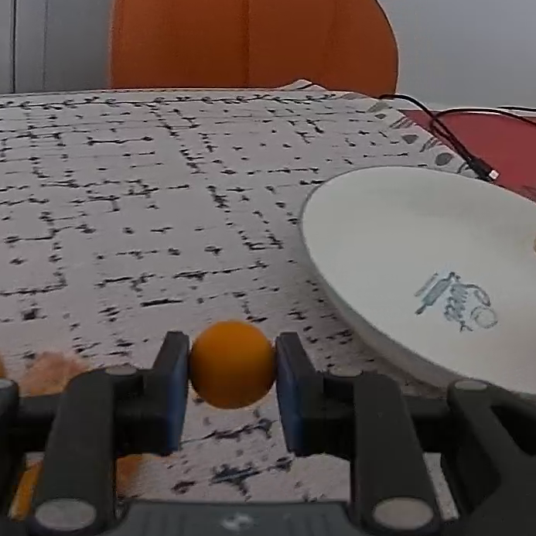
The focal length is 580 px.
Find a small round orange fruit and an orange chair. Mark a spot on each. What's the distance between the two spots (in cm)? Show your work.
Small round orange fruit: pixel (232, 363), depth ≈ 13.8 cm
Orange chair: pixel (250, 11), depth ≈ 83.5 cm
Offset across the image ≈ 33.9 cm
Depth offset = 83.5 - 13.8 = 69.7 cm
Total distance = √(offset across the image² + depth offset²) = √(33.9² + 69.7²) = 77.5 cm
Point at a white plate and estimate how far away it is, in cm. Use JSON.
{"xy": [397, 235], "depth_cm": 34.8}
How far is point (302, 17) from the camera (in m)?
0.858
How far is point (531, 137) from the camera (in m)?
0.628
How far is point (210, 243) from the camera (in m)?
0.332
